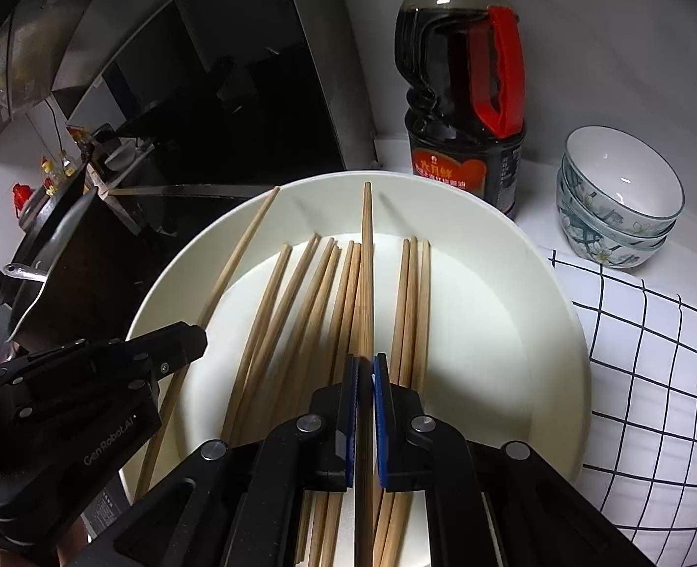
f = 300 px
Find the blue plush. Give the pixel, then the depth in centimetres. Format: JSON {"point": null, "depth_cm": null}
Are the camera and the dark sauce bottle separated by more than 25 centimeters? Format: JSON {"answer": false}
How far away does the spot at pixel (584, 200) sit from the point where this was shot (centimetres)? Format: JSON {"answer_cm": 16.6}
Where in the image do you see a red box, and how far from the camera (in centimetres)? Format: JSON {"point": null, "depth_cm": null}
Say the depth of the spot at pixel (482, 353). [centimetres] Format: JSON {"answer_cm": 17.4}
